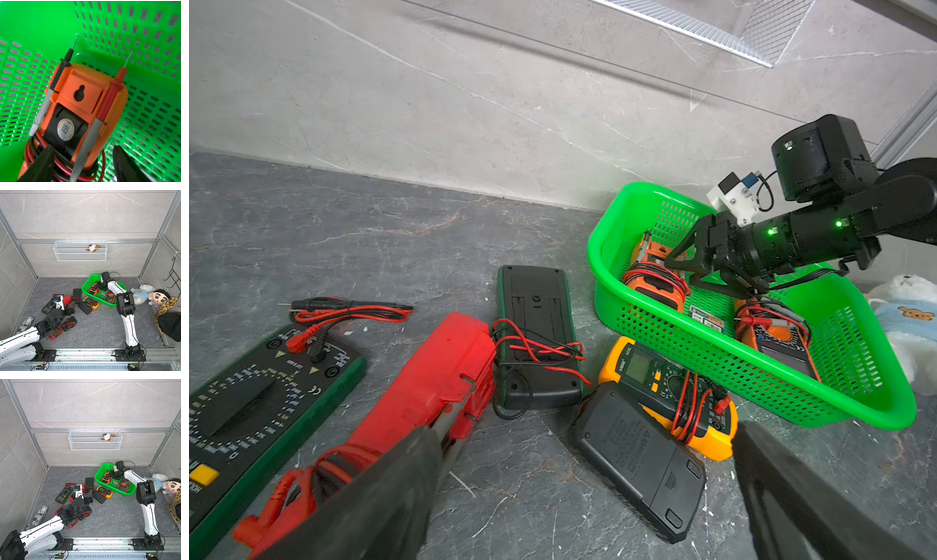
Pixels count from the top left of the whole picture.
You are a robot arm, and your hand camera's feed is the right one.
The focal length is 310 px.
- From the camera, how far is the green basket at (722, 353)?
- About 32.9 cm.
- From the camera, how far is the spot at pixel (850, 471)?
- About 34.3 cm.
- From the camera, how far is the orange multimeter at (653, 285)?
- About 38.7 cm.
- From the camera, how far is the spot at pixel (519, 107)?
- About 48.7 cm.
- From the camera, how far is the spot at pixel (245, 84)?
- About 43.9 cm.
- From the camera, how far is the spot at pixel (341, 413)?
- About 28.4 cm.
